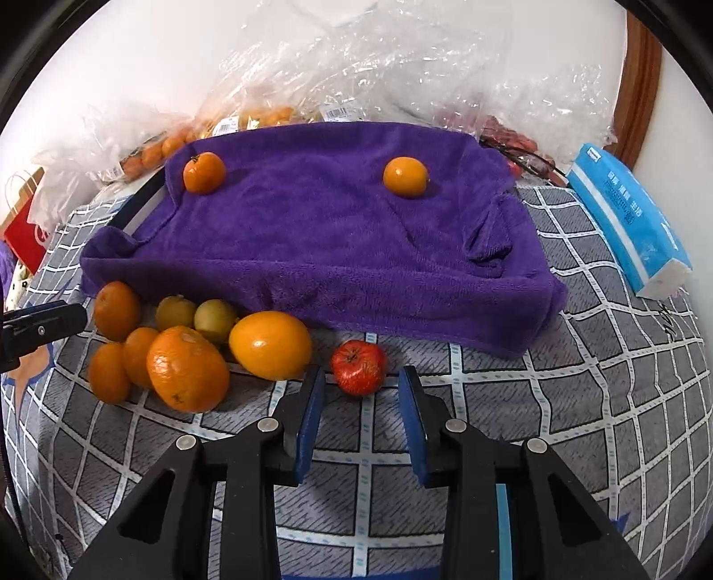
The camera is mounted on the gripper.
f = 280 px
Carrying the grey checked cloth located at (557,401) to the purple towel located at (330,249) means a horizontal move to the left in the frame.
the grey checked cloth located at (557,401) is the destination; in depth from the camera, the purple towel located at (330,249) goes closer
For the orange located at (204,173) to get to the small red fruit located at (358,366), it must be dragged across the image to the right.
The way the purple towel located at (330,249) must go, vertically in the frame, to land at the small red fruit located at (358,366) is down.
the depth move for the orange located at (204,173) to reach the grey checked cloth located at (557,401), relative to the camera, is closer
